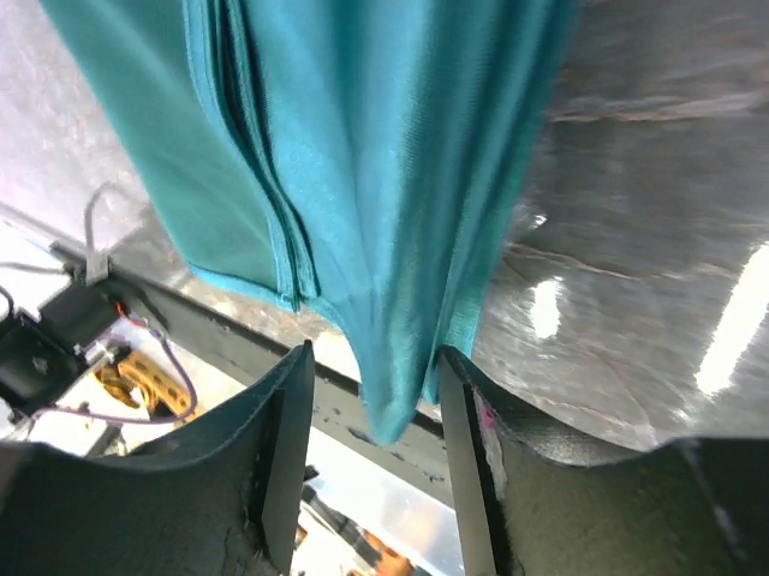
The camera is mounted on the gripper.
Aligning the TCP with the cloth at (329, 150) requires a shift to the left.
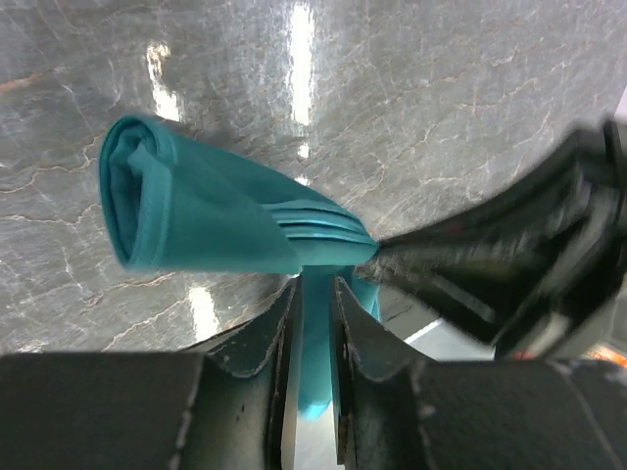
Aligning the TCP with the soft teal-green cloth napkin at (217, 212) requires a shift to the left.
